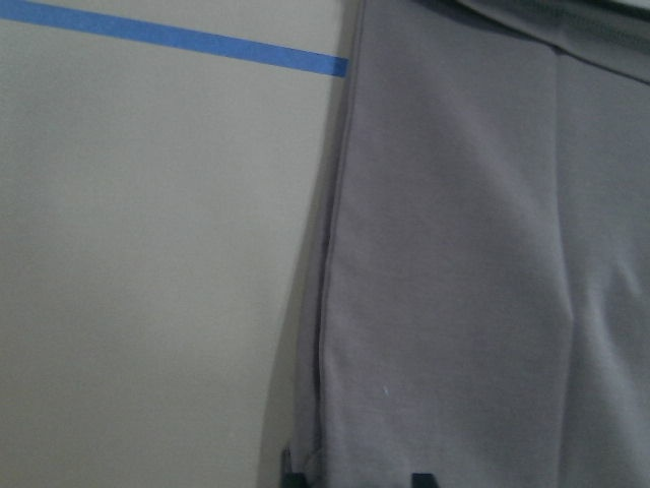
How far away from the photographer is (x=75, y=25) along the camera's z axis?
0.195 m

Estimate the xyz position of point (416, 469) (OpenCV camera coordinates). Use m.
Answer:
(0.034, 0.081, 0.173)

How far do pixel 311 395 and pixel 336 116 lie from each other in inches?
4.61

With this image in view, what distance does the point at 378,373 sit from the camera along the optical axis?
0.587 ft

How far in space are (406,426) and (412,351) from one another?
28mm

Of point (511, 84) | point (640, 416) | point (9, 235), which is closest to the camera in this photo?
point (9, 235)

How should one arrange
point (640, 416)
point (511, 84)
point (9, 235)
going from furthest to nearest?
point (511, 84)
point (640, 416)
point (9, 235)

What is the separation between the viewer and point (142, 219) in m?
0.181

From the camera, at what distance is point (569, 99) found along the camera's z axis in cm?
22.9

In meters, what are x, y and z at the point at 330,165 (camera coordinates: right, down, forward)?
(0.002, -0.035, 0.200)

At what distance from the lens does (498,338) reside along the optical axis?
0.632ft

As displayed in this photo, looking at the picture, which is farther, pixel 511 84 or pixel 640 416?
pixel 511 84

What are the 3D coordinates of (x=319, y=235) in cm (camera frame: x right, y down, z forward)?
(-0.2, -0.5, 19.1)

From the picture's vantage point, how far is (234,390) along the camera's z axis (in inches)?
6.75

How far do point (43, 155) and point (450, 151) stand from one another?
16.6cm

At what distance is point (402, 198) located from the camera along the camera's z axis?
0.201 metres

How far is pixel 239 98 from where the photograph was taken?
0.658 feet

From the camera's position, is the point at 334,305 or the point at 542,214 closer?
the point at 334,305

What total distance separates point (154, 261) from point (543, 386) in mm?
161

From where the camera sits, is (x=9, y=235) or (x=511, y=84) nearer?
(x=9, y=235)

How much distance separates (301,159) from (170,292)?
2.97 inches

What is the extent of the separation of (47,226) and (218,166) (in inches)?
2.63

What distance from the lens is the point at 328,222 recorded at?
193mm
